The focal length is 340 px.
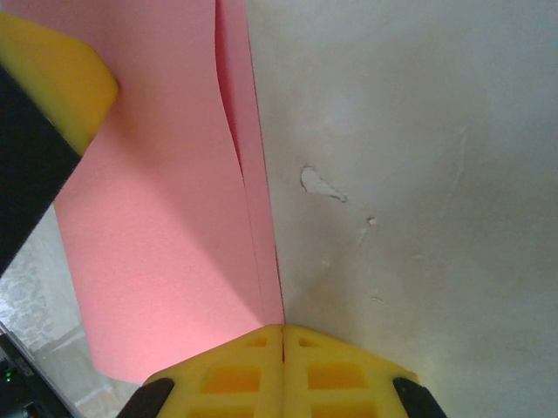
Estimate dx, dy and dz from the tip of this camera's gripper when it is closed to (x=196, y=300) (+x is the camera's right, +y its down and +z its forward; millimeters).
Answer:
(-27, -7, 18)

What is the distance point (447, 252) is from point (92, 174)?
132 millimetres

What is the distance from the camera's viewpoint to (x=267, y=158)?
0.082 metres

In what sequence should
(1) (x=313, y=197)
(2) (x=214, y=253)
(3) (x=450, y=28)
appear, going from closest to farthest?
(3) (x=450, y=28), (1) (x=313, y=197), (2) (x=214, y=253)

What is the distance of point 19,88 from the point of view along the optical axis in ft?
0.236

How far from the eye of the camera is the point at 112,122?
0.393 ft

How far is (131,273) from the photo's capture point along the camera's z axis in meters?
0.136

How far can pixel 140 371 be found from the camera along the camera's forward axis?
160mm

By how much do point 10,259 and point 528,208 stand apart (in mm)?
99

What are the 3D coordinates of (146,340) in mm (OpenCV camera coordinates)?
(-57, 55, 145)

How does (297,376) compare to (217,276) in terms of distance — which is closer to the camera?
(297,376)

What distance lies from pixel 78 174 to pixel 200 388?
121 millimetres

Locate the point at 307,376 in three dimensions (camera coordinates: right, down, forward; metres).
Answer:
(0.006, 0.033, 0.068)

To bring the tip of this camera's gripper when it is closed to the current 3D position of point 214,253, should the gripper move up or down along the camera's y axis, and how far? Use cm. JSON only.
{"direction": "up", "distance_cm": 2.3}

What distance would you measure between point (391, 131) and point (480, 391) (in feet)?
0.169

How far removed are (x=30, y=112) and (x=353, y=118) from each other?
6.9 centimetres

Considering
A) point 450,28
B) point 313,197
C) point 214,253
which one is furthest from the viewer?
point 214,253

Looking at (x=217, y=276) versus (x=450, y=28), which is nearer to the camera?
(x=450, y=28)

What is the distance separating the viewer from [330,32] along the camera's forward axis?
0.065m

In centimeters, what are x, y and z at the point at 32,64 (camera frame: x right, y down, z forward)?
(-5.4, -3.2, 7.4)

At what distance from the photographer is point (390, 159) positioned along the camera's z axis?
6.4cm

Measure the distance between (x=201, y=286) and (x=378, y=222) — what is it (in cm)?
6.2

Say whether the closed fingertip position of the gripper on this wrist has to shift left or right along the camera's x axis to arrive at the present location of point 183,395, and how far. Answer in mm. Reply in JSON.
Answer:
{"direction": "left", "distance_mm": 17}

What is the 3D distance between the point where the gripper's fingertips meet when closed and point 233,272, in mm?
23

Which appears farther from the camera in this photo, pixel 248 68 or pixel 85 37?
pixel 85 37

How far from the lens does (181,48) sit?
89 mm

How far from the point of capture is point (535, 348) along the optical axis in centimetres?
5.6
